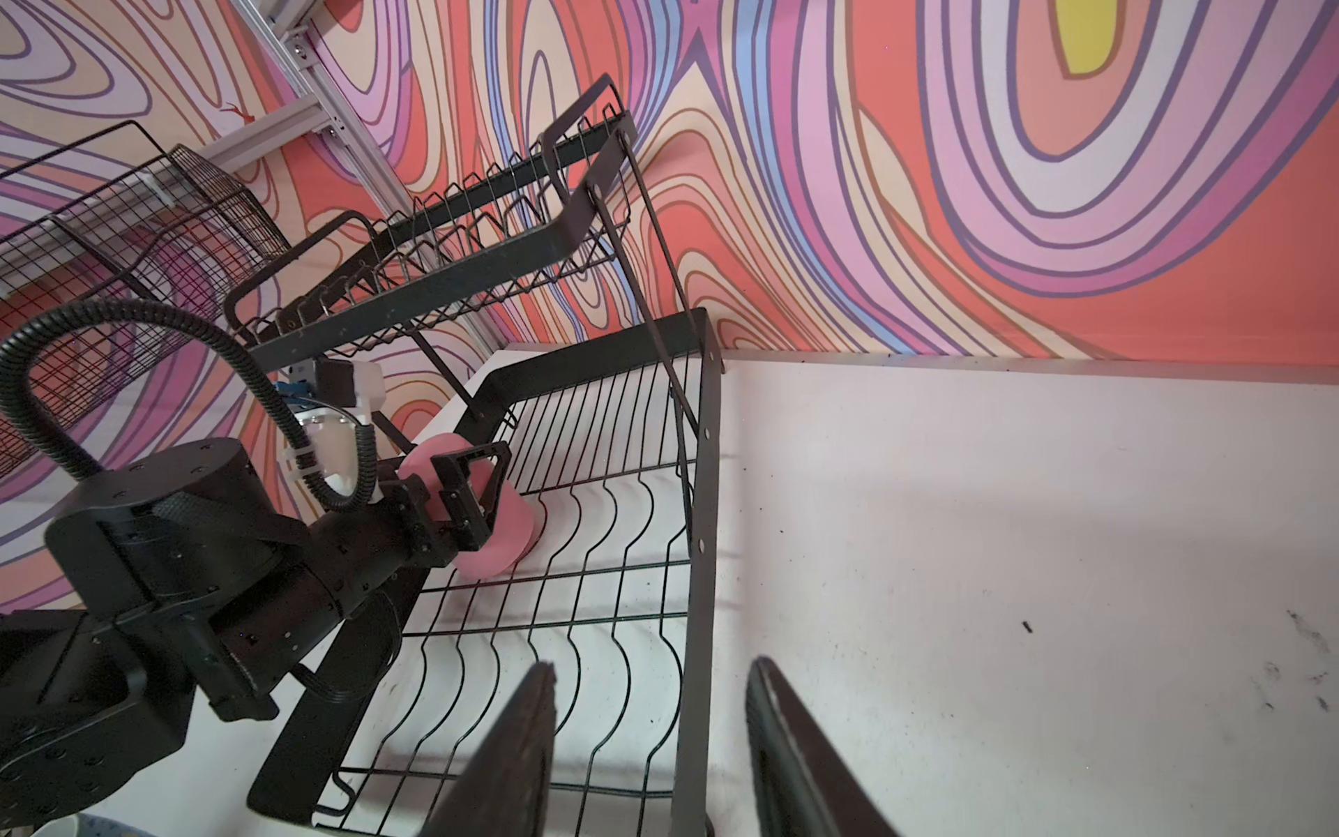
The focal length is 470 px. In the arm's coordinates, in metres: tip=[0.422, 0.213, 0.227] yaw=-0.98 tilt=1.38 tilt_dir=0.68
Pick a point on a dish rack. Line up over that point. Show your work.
Dish rack: at (602, 411)
Where the gripper would land: below the image
Error right in the image: about -0.119 m
Error up in the image: about 0.356 m
Image right, in the arm's axes = (cos(yaw), sin(yaw)) = (cos(-0.98), sin(-0.98)) = (0.557, -0.830)
Image up, in the arm's axes = (-sin(yaw), cos(yaw)) = (0.830, 0.557)
Move = error right * image right + error up * image up = -0.119 * (0.557, -0.830) + 0.356 * (0.830, 0.557) = (0.229, 0.297) m
New position = tip + move = (0.422, 0.213) + (0.229, 0.297) = (0.651, 0.510) m
Length of the move = sqrt(0.229^2 + 0.297^2) = 0.375 m
Lined up already (within 0.02 m)? 0.375 >= 0.02, so no
